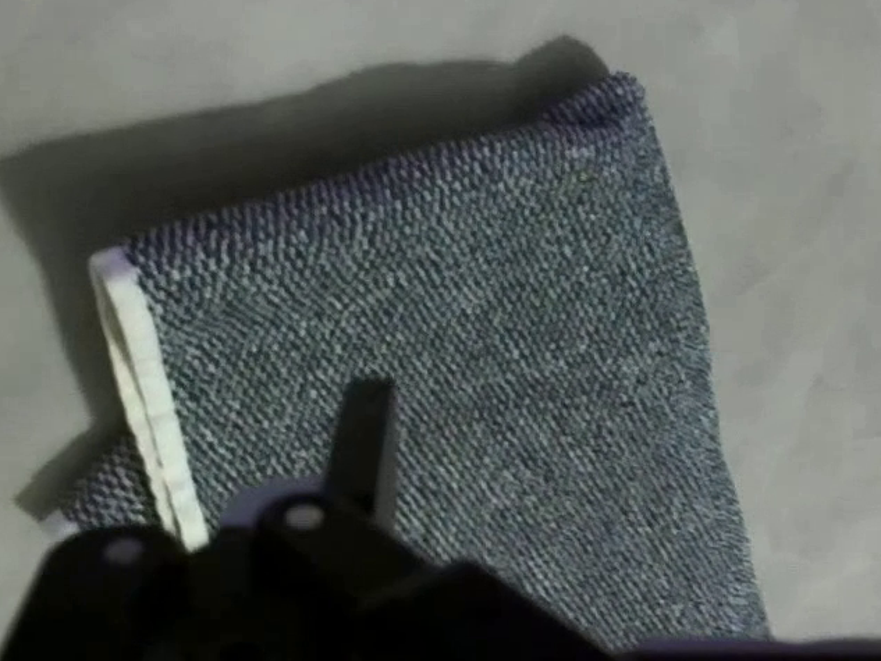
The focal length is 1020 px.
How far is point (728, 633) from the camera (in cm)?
41.0
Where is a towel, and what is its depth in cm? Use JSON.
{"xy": [459, 311], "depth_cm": 32.2}
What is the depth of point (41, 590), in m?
0.101
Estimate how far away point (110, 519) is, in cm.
30.8
